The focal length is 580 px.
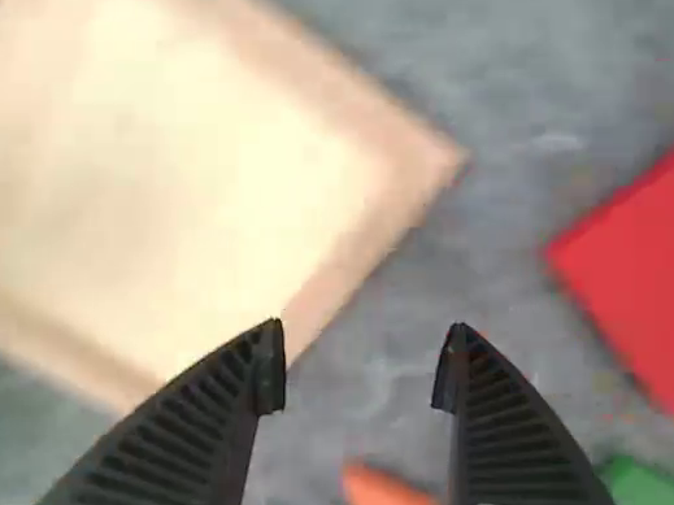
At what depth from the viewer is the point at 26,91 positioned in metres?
0.151

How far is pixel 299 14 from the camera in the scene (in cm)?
14.6

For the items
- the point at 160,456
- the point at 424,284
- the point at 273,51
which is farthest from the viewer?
the point at 424,284

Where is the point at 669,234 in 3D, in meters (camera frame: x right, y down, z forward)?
(0.092, -0.005, 0.162)

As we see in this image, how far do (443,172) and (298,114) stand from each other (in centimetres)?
4.1

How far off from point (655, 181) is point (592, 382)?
0.220 ft

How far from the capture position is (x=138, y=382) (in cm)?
17.5

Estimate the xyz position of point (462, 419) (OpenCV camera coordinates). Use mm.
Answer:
(21, 28, 100)

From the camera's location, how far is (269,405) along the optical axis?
11.5 cm

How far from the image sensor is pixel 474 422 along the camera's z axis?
0.099 m

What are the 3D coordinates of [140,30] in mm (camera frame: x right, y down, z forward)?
(-49, -55, 146)

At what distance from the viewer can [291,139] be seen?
154 mm

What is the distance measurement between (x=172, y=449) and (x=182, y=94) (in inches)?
3.68

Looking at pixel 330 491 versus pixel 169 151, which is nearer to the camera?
pixel 169 151

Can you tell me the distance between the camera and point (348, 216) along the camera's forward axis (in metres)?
0.162

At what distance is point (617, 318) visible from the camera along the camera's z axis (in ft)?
0.556

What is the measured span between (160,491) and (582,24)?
0.471 feet

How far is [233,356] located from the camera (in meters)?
0.112

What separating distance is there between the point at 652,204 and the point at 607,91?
33 millimetres

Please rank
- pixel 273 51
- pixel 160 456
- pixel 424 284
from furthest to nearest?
pixel 424 284
pixel 273 51
pixel 160 456

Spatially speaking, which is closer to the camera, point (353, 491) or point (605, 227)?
point (605, 227)

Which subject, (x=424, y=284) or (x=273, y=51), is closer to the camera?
(x=273, y=51)

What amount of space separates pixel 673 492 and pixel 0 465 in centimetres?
21.8
